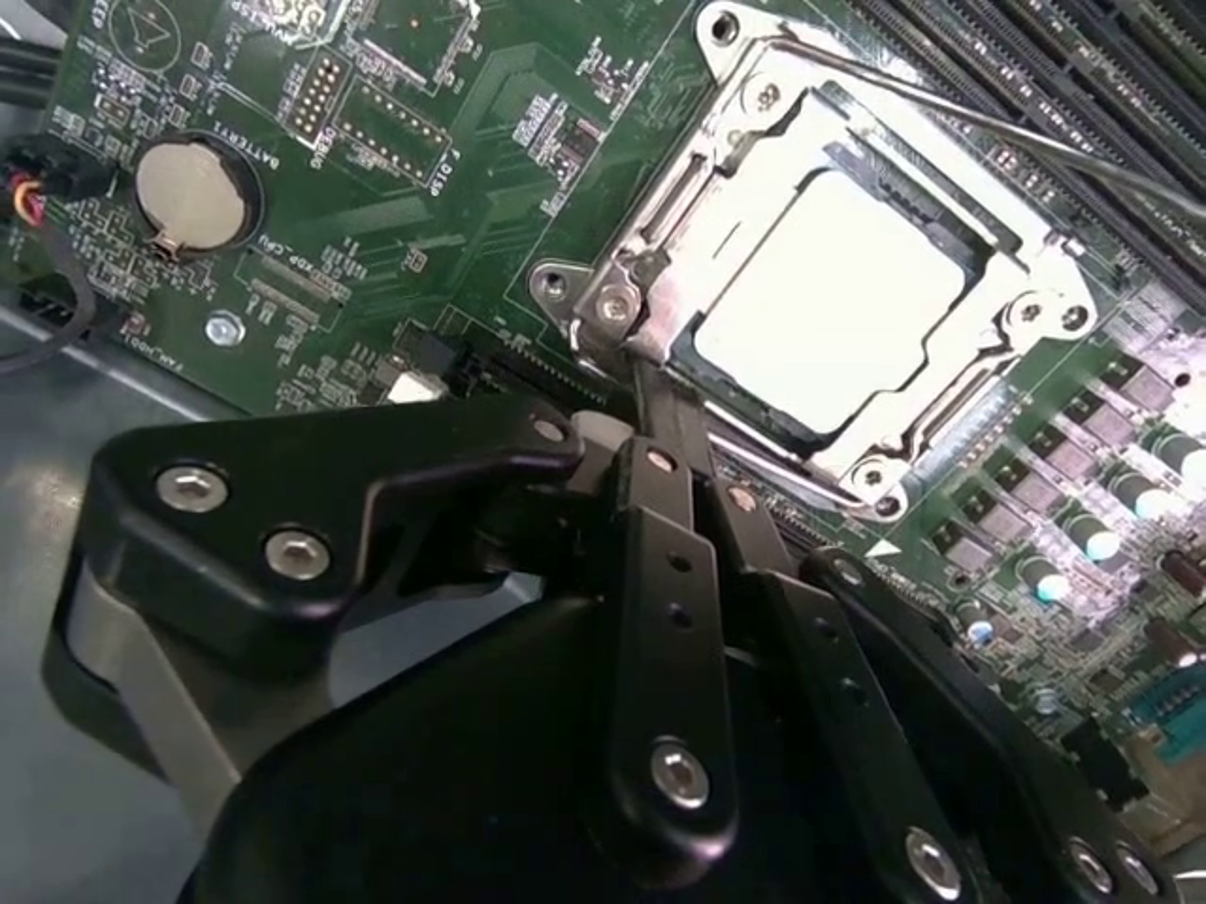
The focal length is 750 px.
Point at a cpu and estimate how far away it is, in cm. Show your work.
Position in the image: (847, 304)
Edge pixels: (765, 401), (905, 219)
Size in pixels = sqrt((905 - 765)^2 + (401 - 219)^2) = 230 px
Real size ≈ 4.4 cm
Depth = focal length * real size / size in pixels = 750 * 4.4 / 230 = 14.3 cm
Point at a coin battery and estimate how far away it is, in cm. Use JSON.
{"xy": [189, 193], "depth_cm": 14.1}
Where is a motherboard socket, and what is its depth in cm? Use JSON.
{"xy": [1020, 236], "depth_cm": 14.9}
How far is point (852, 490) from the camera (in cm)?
17.3
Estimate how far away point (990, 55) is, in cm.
13.4
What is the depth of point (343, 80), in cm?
13.8
